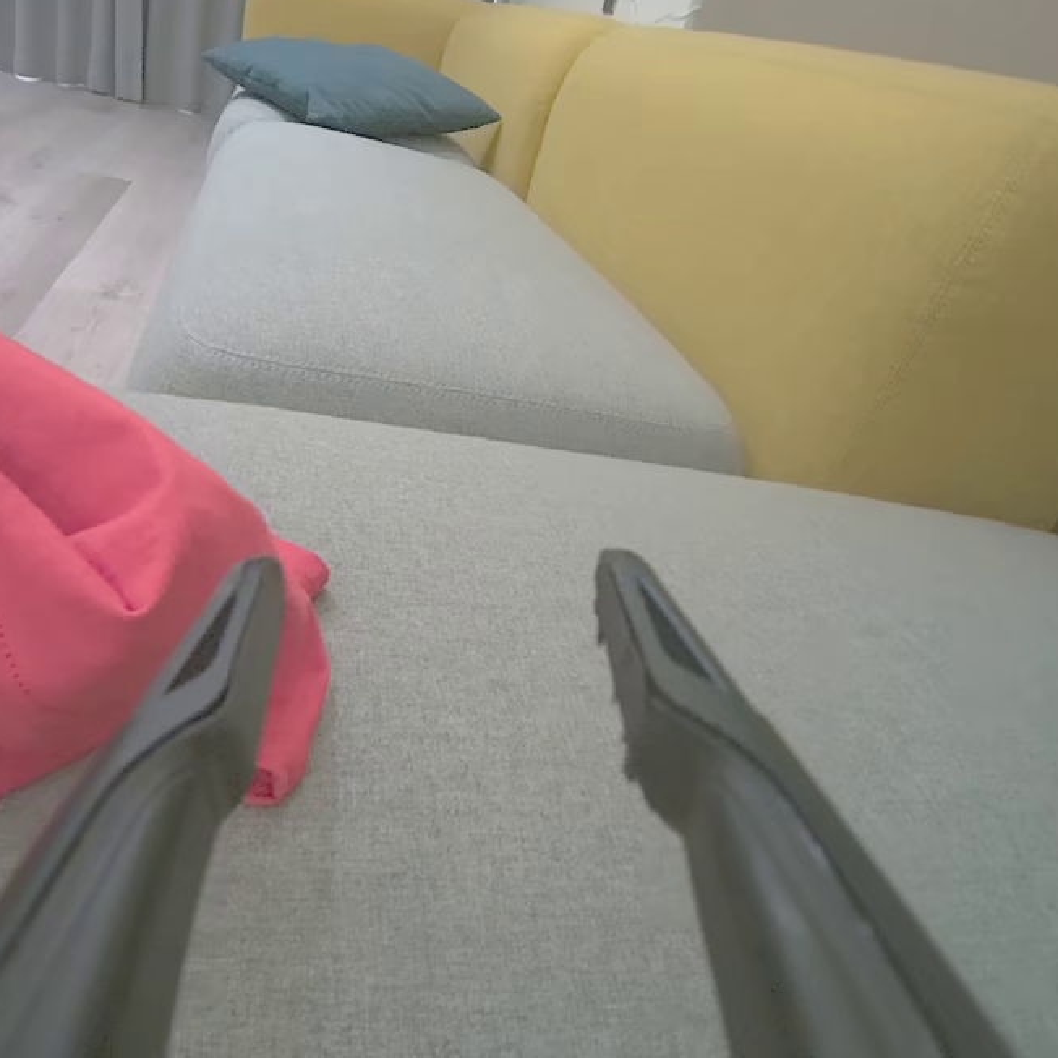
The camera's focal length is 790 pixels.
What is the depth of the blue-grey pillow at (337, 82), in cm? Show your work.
Physical size ≈ 65.8 cm
Edges: (205, 53), (496, 118)
Size in the image = √((496 − 205)² + (118 − 53)²) = 298 px
Distance from the camera = focal length × physical size / size in the image = 790 × 65.8 / 298 = 174.4 cm
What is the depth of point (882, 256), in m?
0.680
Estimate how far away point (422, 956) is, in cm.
21.4
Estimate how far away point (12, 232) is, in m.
1.654
